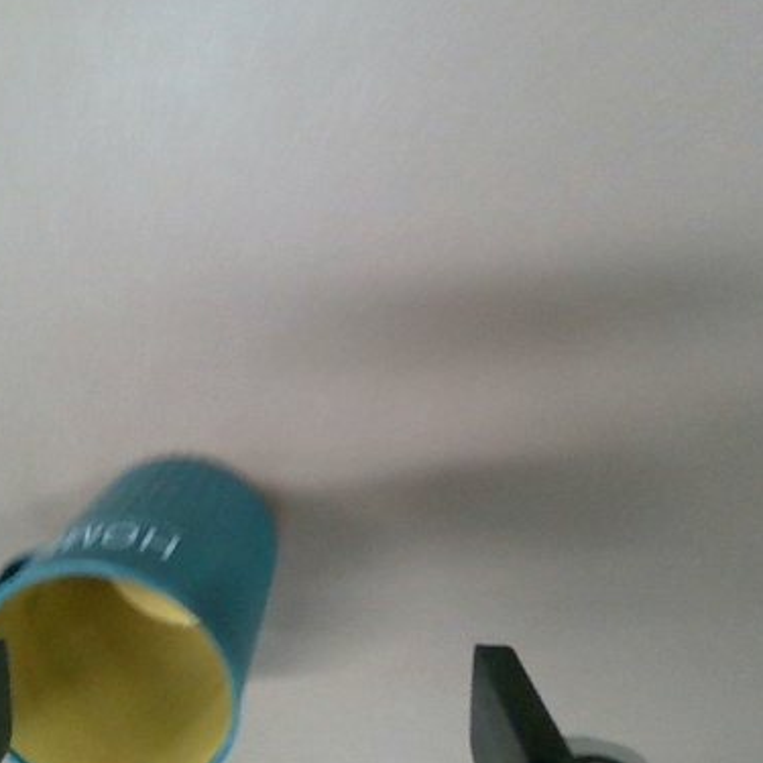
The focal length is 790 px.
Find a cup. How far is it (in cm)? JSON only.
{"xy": [119, 696], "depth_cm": 26.7}
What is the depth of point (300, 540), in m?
0.31
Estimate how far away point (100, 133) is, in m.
0.28
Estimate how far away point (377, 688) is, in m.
0.32
